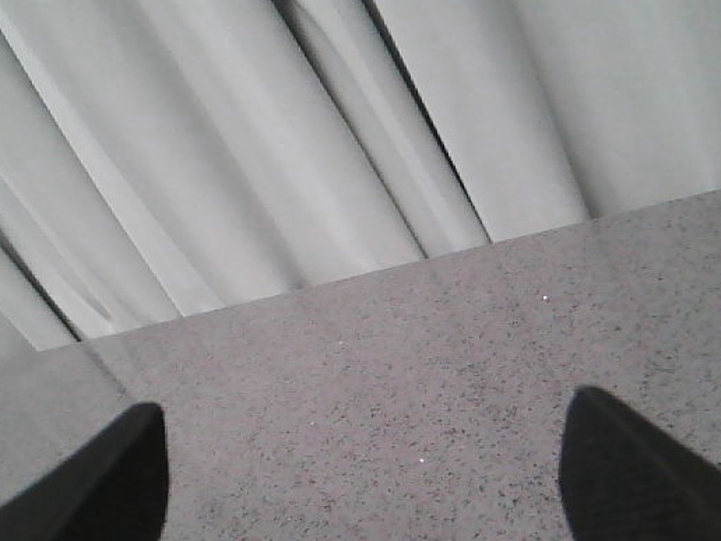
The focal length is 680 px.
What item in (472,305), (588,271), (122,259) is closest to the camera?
(588,271)

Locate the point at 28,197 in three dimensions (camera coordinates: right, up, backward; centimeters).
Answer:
(-41.2, 9.0, -85.8)

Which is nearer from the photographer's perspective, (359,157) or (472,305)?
(472,305)

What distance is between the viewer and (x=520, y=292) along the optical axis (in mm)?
573

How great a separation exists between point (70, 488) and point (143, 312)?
0.900m

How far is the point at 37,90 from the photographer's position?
0.784 metres

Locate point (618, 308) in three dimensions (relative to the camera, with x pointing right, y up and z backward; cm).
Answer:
(18.6, -2.7, -49.3)

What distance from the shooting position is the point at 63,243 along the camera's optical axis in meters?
0.893

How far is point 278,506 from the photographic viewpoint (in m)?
0.494

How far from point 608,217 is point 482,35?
193 mm

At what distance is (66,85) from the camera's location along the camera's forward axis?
0.723m

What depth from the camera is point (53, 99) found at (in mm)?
748

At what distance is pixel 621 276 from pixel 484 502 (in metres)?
0.219

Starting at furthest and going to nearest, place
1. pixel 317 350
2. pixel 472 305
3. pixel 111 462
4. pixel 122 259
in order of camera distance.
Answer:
pixel 122 259 → pixel 317 350 → pixel 472 305 → pixel 111 462

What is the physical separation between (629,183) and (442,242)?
0.187 meters

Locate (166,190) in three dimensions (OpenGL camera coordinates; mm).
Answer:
(-218, 90, -773)

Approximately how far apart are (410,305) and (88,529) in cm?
56.8

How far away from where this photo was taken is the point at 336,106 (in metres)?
0.670

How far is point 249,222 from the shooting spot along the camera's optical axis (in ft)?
2.567

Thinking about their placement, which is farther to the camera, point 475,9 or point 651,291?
point 475,9

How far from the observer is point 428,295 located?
25.37 inches

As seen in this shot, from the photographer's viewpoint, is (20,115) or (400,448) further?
(20,115)

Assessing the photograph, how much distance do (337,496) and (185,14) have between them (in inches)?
18.10
